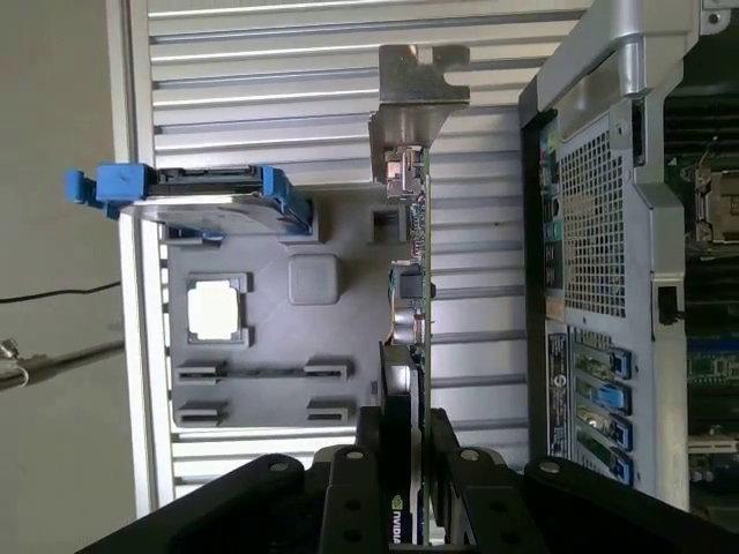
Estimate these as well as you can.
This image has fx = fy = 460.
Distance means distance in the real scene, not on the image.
how far pixel (62, 377) from pixel (490, 87)
1.37 m
Is the camera closer to pixel (62, 377) than to pixel (490, 87)?
no
I'm checking: pixel (15, 431) further than 0.6 m from the camera?
yes
Please determine whether pixel (629, 511) is closer to the camera than pixel (4, 469).
yes
